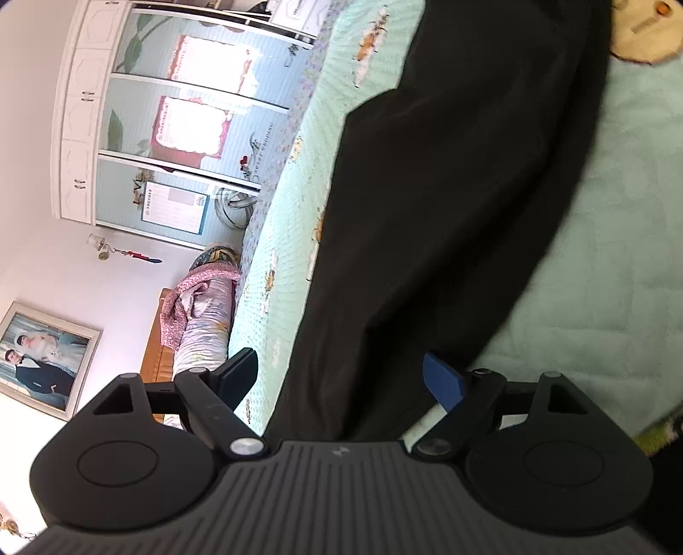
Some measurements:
| larger camera distance pixel (153, 250) or pixel (167, 399) | Pixel (153, 250) |
| larger camera distance pixel (94, 250) or pixel (562, 127) | Pixel (94, 250) |
| larger camera distance pixel (252, 93) or pixel (214, 283) | Pixel (252, 93) |
| dist pixel (534, 161) to pixel (153, 250) | 3.06 metres |
